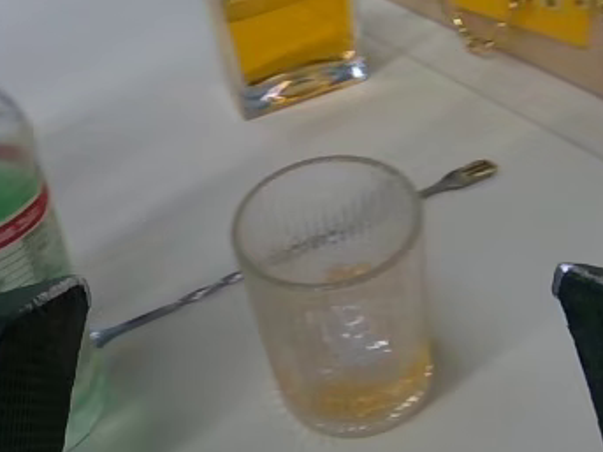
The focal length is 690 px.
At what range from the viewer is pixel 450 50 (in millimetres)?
484

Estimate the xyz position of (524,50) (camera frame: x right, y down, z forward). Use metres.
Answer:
(0.139, -0.109, 0.442)

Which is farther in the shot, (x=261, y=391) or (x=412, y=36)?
(x=412, y=36)

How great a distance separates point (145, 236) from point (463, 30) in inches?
10.04

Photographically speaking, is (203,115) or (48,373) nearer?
(48,373)

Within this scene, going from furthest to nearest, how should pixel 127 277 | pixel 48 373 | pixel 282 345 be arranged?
pixel 127 277, pixel 282 345, pixel 48 373

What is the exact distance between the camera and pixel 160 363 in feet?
1.058

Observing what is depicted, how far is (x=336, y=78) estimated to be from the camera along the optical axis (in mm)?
469

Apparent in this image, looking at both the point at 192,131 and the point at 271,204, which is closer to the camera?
the point at 271,204

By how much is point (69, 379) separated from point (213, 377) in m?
0.227

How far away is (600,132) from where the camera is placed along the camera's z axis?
39.2 centimetres

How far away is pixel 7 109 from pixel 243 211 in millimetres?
88

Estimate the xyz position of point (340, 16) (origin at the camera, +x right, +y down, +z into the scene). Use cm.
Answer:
(2.4, -13.2, 44.1)

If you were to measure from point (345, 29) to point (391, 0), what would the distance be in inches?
4.48

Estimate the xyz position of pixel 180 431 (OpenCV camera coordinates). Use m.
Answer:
(-0.053, 0.089, 0.294)

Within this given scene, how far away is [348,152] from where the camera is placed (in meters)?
0.422

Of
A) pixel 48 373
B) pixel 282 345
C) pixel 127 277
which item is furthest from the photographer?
pixel 127 277

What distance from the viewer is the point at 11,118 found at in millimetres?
210

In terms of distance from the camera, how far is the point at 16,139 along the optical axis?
20.9cm

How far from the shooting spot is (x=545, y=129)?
1.329ft

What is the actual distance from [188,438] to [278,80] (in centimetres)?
25.1

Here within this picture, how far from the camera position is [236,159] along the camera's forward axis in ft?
1.429

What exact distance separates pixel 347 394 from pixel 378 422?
0.025 m
